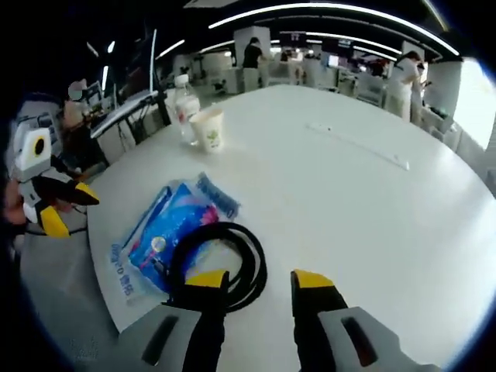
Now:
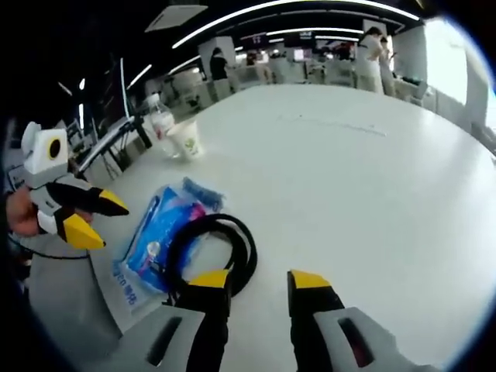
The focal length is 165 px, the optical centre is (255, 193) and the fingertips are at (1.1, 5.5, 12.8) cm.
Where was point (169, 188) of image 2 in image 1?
[184, 185]
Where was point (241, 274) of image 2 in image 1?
[246, 290]
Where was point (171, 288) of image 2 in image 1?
[172, 290]
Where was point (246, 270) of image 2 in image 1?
[254, 287]
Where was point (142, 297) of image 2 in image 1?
[139, 289]
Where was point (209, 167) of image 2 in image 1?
[228, 163]
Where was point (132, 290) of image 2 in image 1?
[129, 280]
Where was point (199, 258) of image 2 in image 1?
[206, 264]
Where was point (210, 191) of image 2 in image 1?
[227, 196]
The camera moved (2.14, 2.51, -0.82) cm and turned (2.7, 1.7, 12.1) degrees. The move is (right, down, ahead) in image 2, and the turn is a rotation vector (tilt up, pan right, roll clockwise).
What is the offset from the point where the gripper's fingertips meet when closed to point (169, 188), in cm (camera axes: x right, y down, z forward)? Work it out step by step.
Match in image 1: (184, 185)
Lens distortion: small
Corrected for the turn = (184, 185) rotated by (-2.7, -1.7, -12.1) degrees = (179, 208)
Parallax in y = 208 − 188 = 20 px
Pixels from centre = 208 − 193 = 15 px
Depth = (focal length × move down − pixels from centre × move ahead) / parallax = (165 × 2.51 − 15 × (-0.82)) / 20 = (414.15 − (-12.3)) / 20 = 426.45 / 20 = 21.3 cm
Right of the camera ≈ -12.3 cm
Down from the camera ≈ -0.7 cm
Offset = (right, down, depth) − fingertips = (-12.3, -0.7, 21.3) − (1.1, 5.5, 12.8) = (-13.4, -6.2, 8.5) cm
Is that point where the fingertips would close? no
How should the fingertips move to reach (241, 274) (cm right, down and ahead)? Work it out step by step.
Match in image 1: (246, 290)
Lens distortion: too large to triangulate
Depth ≈ 14.5 cm
Right of the camera ≈ -1.3 cm
Down from the camera ≈ 7.8 cm
Offset = (right, down, depth) − fingertips = (-1.3, 7.8, 14.5) − (1.1, 5.5, 12.8) = (-2.4, 2.3, 1.7) cm
Is that point where the fingertips would close? no
